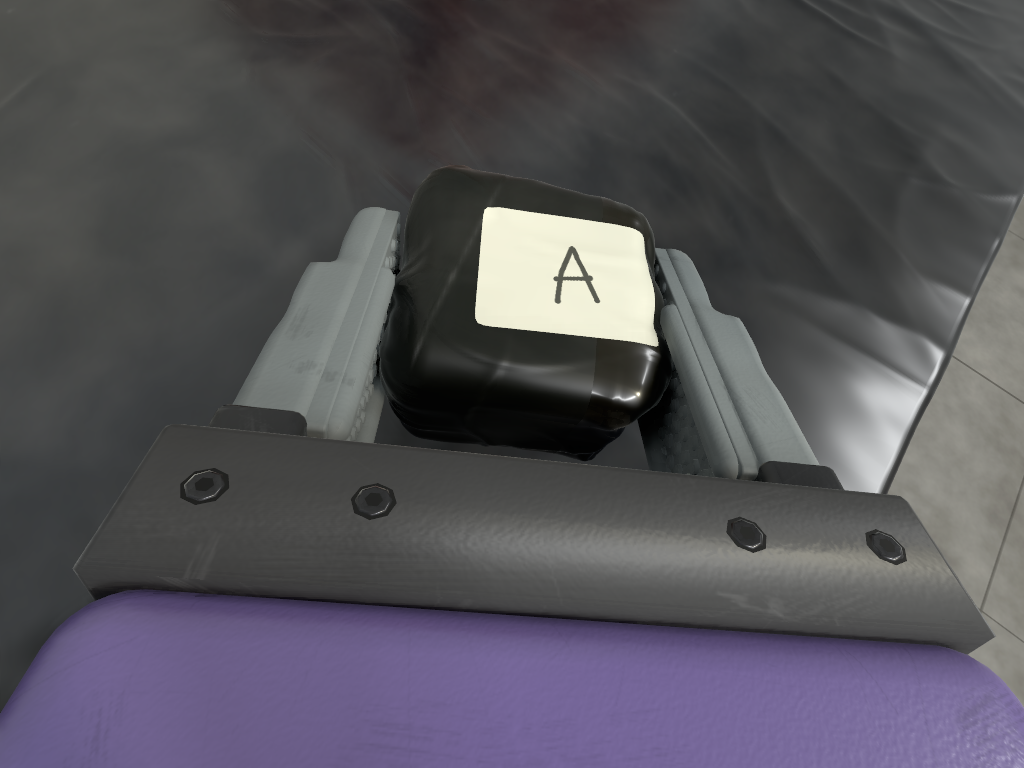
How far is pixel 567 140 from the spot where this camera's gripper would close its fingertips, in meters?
0.174

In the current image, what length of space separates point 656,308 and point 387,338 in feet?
0.193

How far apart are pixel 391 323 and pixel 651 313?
0.056 meters

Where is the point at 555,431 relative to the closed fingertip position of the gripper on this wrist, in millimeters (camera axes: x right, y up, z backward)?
(8, -40, 23)

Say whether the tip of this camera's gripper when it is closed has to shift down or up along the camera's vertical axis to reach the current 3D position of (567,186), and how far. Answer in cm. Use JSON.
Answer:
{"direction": "up", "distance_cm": 6.9}

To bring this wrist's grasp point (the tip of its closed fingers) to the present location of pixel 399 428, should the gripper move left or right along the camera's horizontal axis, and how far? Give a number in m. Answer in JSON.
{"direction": "left", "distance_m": 0.045}

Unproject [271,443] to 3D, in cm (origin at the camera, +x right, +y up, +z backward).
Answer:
(-2.8, -0.7, -6.6)

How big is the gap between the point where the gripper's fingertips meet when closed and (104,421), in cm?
16.0

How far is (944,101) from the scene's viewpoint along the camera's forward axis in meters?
0.356

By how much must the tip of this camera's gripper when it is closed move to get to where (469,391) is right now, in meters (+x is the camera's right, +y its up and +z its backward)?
(-0.011, -0.030, 0.038)

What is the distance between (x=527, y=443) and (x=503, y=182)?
0.202 ft

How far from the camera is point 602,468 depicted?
7.1 centimetres

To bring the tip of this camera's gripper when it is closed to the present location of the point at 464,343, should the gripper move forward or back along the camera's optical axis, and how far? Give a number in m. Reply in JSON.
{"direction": "back", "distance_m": 0.040}

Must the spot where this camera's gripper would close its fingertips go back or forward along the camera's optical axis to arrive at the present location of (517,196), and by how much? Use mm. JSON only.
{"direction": "back", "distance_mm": 22}

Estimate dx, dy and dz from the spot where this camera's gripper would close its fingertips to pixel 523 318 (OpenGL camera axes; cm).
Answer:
(0.0, -1.6, 3.6)

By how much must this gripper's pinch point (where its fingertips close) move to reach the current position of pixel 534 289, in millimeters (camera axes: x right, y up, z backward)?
(2, -9, 33)

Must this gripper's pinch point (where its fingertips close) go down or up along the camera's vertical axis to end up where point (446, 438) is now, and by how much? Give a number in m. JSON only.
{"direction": "down", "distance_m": 0.042}

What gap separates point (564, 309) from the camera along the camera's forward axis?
117 millimetres

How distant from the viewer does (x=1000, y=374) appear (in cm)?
124.2

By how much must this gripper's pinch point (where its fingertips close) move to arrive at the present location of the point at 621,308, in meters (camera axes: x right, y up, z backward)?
(0.021, -0.013, 0.032)
